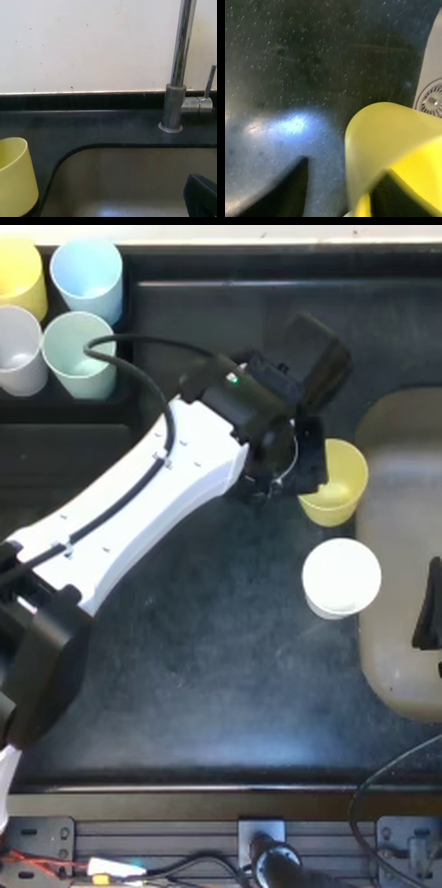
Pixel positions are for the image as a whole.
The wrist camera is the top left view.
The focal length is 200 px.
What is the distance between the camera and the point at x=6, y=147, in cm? 23.8
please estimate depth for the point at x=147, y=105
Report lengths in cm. 51.5
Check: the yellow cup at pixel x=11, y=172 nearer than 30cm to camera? Yes.
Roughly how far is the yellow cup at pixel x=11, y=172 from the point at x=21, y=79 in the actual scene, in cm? 35.9
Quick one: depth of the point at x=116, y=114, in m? 0.499
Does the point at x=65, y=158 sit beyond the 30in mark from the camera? No.
